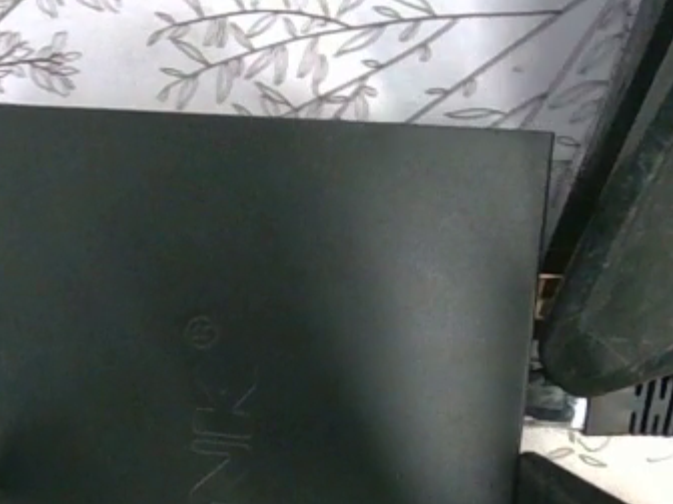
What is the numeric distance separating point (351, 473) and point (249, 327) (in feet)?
0.098

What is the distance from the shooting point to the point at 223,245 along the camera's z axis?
0.142m

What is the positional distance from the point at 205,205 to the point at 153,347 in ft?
0.083

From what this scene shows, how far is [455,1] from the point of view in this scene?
0.165 metres

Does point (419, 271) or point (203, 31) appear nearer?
point (419, 271)

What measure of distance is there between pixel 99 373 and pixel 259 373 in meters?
0.028

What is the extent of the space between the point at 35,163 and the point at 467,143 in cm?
7.1

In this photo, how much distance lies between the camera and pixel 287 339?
14.2 centimetres

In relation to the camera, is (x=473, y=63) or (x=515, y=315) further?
(x=473, y=63)

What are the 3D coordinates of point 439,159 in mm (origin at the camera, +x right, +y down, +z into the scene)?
(16, -14, 141)

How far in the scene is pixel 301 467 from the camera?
14.2 cm

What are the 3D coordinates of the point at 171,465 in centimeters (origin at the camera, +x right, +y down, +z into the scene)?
(-2.8, 3.6, 14.3)

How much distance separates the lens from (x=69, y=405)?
0.143 m

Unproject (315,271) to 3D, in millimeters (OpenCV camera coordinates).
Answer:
(-4, 3, 142)

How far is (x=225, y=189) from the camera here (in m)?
0.142

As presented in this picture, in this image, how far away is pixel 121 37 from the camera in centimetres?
16.7

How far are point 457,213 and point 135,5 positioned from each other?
0.075 m

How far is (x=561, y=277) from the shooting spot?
0.137m

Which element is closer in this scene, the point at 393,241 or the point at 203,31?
the point at 393,241

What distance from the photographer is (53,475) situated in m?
0.144

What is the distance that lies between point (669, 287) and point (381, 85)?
0.212 ft
